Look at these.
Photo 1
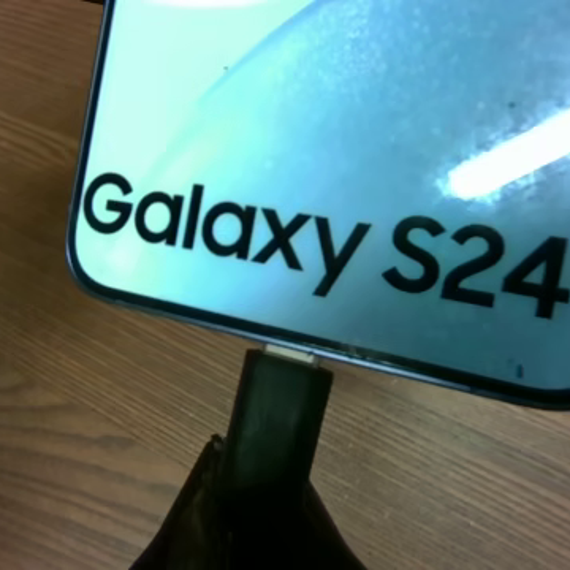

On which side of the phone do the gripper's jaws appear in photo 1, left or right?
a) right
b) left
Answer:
b
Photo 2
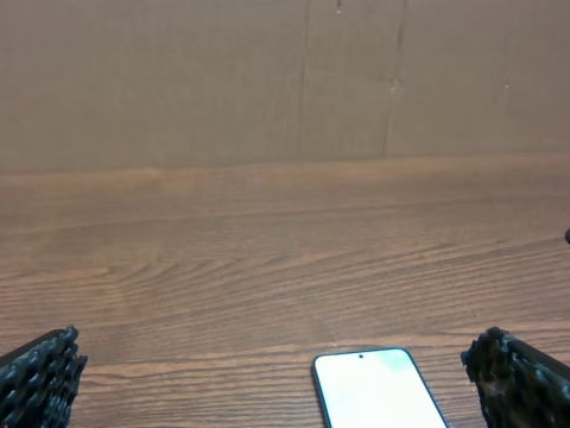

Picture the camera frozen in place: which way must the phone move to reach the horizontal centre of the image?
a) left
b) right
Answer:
a
